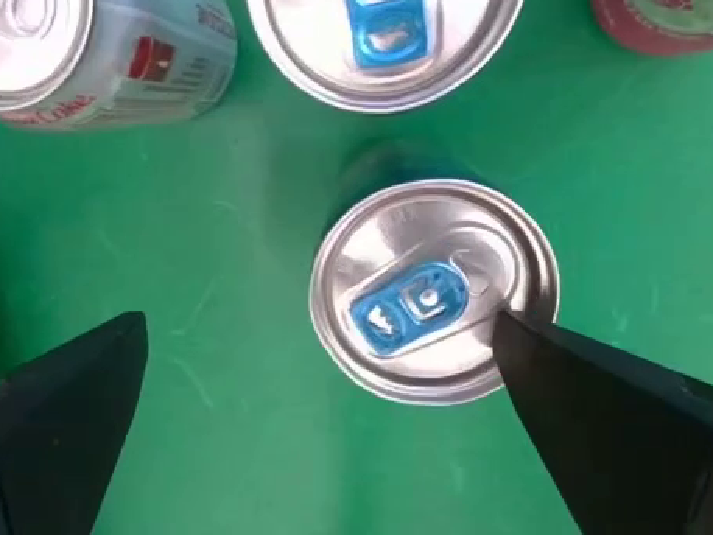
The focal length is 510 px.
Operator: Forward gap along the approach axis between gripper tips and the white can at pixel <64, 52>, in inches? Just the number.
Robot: 1.2
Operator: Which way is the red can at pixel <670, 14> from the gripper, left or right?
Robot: right
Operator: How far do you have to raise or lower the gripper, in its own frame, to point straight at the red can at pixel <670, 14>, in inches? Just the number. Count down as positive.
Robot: -2.8
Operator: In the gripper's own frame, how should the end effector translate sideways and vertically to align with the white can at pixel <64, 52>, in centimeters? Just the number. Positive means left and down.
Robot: [6.3, -5.9]
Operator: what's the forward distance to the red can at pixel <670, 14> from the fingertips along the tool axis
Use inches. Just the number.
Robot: 3.4
